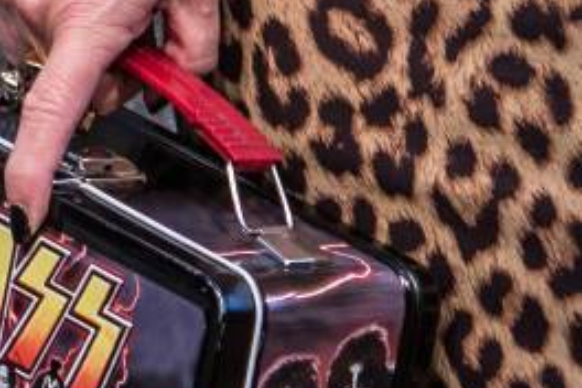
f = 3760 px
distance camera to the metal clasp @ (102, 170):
1.3 m.
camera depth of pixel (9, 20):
1.3 m.
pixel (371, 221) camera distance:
1.3 m.
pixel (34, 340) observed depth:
1.3 m.
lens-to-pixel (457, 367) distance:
1.3 m.
